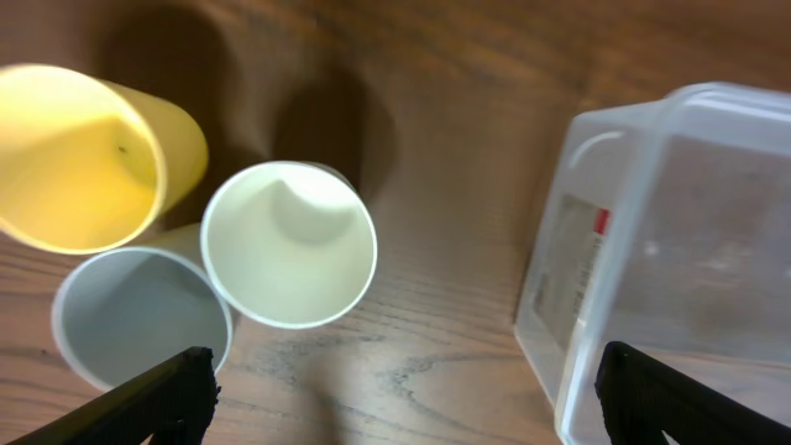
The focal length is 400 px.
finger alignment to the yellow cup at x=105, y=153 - Left 16.2 centimeters; up 1.0 centimeters.
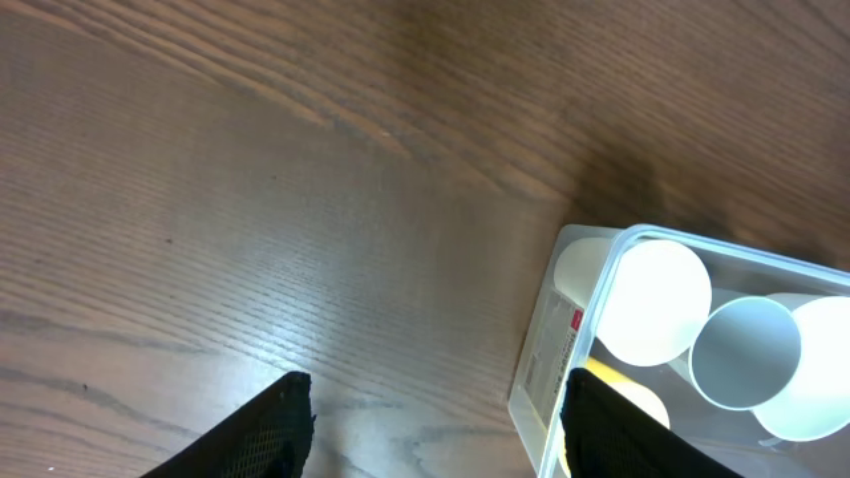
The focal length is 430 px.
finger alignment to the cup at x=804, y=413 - Right 29.4 centimeters; down 19.7 centimeters.
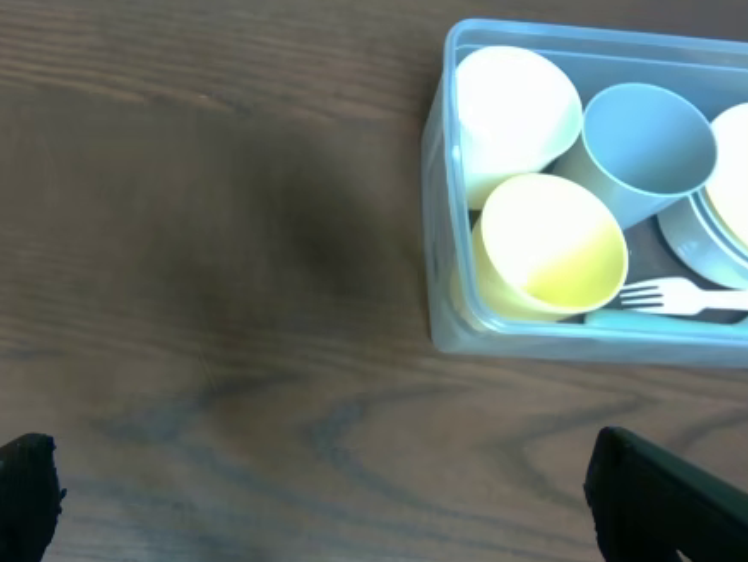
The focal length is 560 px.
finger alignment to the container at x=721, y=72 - Right 25.3 centimeters; up 2.8 centimeters.
